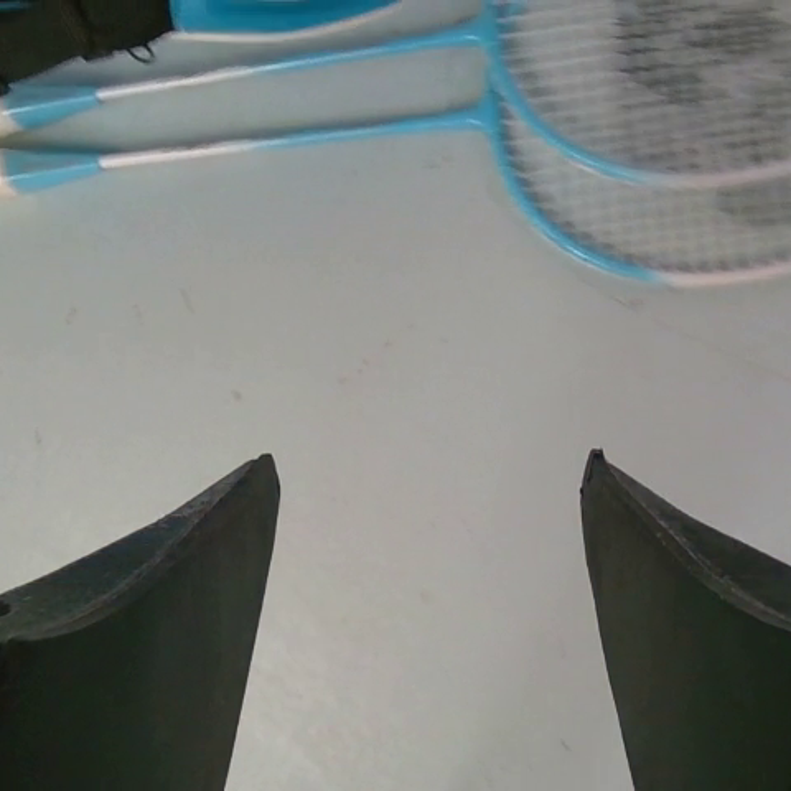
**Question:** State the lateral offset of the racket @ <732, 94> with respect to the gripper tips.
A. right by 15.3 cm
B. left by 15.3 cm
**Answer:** A

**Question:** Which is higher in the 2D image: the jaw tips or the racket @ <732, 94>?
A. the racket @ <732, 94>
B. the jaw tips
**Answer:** A

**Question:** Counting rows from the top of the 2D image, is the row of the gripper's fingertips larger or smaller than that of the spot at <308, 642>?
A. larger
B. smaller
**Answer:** B

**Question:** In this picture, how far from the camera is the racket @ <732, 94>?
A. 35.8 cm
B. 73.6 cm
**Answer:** A

